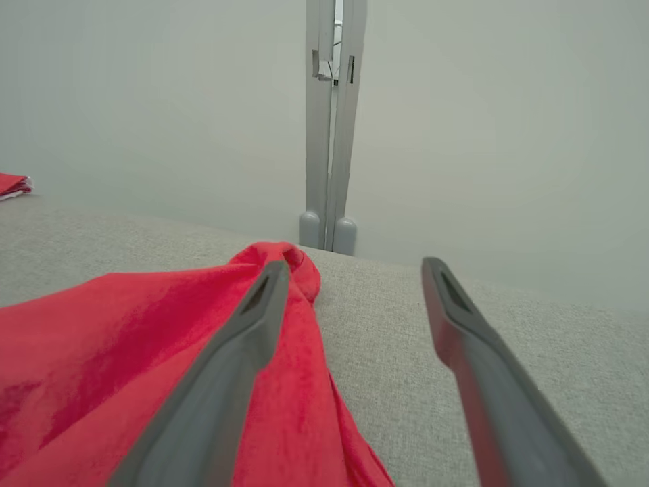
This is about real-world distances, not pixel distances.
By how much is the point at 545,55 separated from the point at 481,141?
0.126 m

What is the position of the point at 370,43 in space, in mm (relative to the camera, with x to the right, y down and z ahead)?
(63, -269, 441)

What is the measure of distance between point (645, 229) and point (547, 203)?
6.08 inches

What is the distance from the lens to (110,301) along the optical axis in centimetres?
18.7

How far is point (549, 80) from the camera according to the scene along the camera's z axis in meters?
0.406

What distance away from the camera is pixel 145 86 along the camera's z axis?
1.842ft

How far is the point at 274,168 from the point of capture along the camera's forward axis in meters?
0.587

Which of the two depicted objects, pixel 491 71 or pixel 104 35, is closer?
pixel 491 71

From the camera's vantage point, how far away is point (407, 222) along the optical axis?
57.9 centimetres

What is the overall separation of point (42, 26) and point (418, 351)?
755 millimetres

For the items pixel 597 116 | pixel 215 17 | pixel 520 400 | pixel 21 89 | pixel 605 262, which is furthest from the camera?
pixel 21 89

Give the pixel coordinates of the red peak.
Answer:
(299, 260)

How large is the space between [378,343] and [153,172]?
0.598 meters

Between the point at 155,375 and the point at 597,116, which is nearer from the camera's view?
the point at 155,375

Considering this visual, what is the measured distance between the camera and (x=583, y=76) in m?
0.392

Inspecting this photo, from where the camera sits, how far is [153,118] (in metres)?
0.592

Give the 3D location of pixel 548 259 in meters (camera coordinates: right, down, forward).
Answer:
(0.383, 0.027, 0.545)

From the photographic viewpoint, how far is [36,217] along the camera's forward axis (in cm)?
34.9
